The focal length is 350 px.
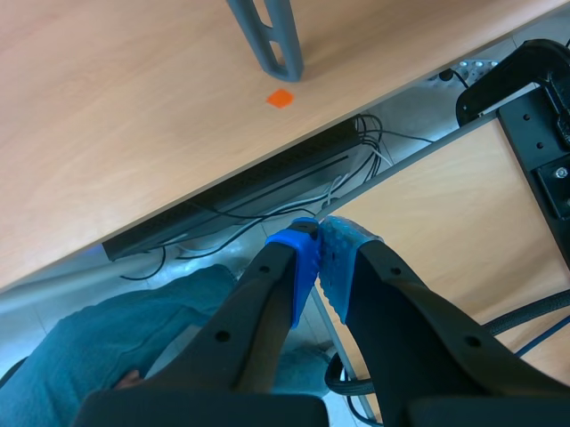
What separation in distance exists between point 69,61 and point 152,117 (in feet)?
0.42

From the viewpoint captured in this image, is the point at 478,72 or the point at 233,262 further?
the point at 233,262

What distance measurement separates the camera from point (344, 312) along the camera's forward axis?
115 mm

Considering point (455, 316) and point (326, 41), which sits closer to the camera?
point (455, 316)

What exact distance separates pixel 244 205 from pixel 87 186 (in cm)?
27.5

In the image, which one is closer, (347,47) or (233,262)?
(347,47)

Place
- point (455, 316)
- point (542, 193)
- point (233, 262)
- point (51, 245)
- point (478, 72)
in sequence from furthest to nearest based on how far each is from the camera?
point (233, 262), point (478, 72), point (51, 245), point (542, 193), point (455, 316)

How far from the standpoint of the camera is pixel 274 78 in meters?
0.39

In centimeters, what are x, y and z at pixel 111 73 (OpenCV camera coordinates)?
(-21.1, -17.7, 41.4)

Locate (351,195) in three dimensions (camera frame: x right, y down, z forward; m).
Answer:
(0.067, -0.027, 0.371)

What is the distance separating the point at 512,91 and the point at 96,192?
0.49 m

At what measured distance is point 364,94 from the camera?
1.229 feet

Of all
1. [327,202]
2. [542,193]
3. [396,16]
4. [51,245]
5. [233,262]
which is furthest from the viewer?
[233,262]

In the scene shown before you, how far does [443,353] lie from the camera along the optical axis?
0.06 metres

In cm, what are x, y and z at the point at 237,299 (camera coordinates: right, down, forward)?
(-1.1, 1.7, 7.8)

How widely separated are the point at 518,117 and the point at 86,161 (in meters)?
0.48

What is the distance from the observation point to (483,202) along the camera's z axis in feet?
1.15

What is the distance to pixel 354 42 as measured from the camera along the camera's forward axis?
0.37 meters

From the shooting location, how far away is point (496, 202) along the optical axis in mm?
348

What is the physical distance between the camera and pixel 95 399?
0.04 meters

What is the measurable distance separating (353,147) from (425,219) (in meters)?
0.23

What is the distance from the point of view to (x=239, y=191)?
56.5 centimetres

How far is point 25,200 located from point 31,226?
0.03m
